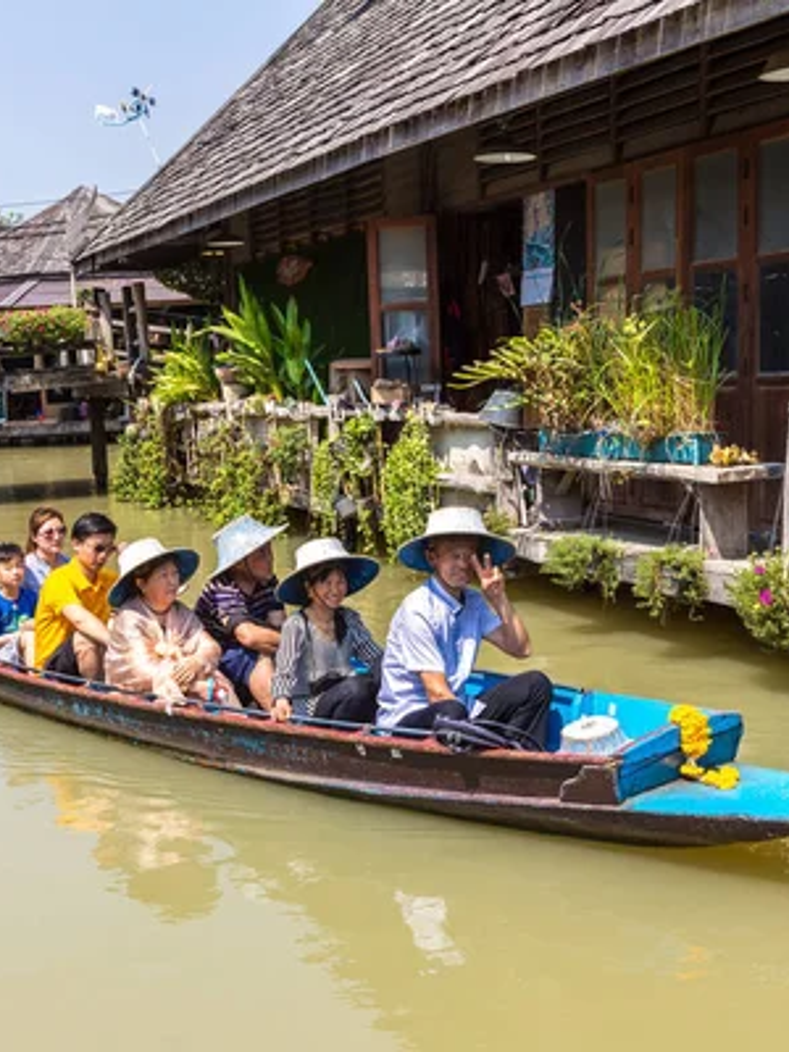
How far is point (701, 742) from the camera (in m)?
5.598
